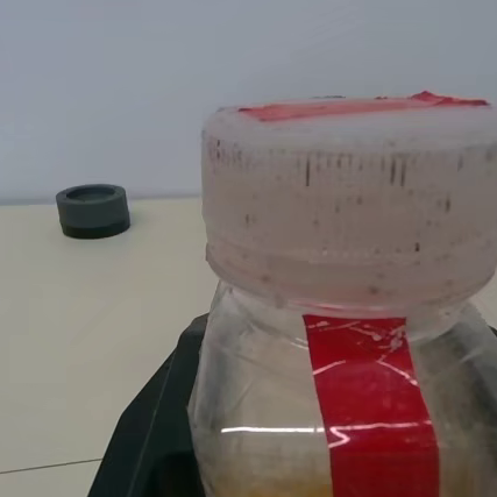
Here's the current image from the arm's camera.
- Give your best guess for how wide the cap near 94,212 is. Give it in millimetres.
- 60 mm.
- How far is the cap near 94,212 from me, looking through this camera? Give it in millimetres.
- 418 mm.
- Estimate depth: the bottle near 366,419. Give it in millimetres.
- 59 mm.
